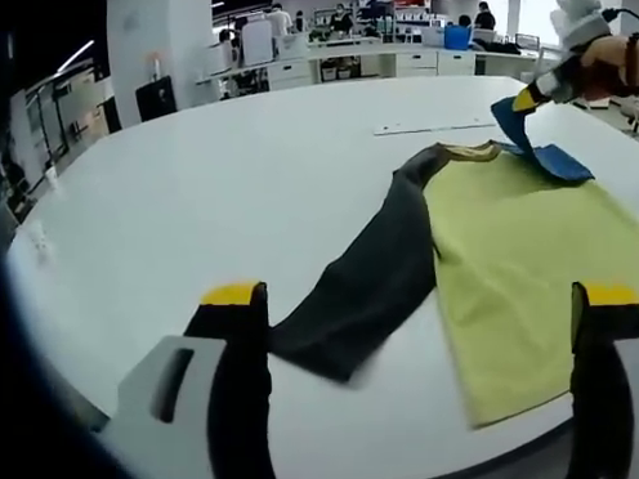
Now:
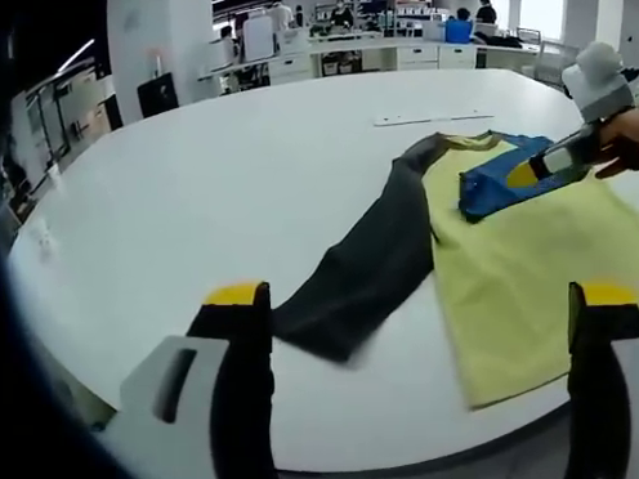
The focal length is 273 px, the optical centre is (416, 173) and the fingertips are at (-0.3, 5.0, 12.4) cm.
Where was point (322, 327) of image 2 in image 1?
[322, 346]
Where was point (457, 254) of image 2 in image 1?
[460, 269]
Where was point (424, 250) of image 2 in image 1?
[426, 266]
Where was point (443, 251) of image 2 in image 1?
[445, 267]
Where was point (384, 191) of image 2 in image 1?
[384, 204]
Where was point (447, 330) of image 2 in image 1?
[451, 348]
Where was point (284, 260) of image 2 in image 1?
[284, 268]
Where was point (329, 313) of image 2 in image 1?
[329, 332]
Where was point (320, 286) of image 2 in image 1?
[319, 303]
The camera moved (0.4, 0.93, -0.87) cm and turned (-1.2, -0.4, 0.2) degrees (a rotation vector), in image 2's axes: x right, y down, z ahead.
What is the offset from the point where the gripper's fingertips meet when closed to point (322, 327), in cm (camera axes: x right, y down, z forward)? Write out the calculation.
In image 1: (322, 346)
Lens distortion: too large to triangulate
Depth by eye ≈ 20.0 cm
Right of the camera ≈ -8.1 cm
Down from the camera ≈ 13.4 cm
Offset = (right, down, depth) - fingertips = (-8.1, 13.4, 20.0) - (-0.3, 5.0, 12.4) = (-7.8, 8.4, 7.6) cm
Is that point where the fingertips would close? no
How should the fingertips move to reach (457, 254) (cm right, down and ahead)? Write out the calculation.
In image 1: (460, 269)
Lens distortion: too large to triangulate
Depth by eye ≈ 28.0 cm
Right of the camera ≈ 4.4 cm
Down from the camera ≈ 8.6 cm
Offset = (right, down, depth) - fingertips = (4.4, 8.6, 28.0) - (-0.3, 5.0, 12.4) = (4.7, 3.6, 15.6) cm
Is that point where the fingertips would close? no
